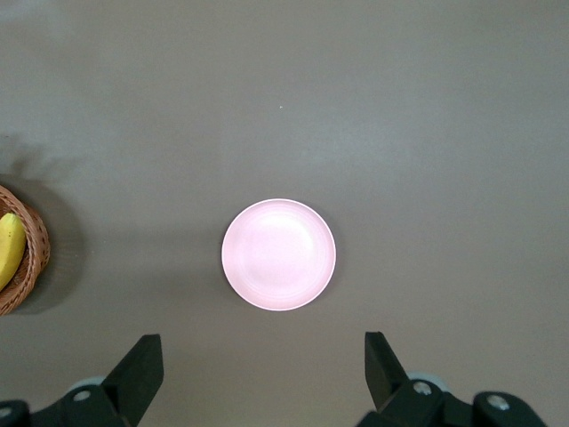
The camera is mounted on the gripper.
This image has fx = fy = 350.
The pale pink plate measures 20 centimetres across.
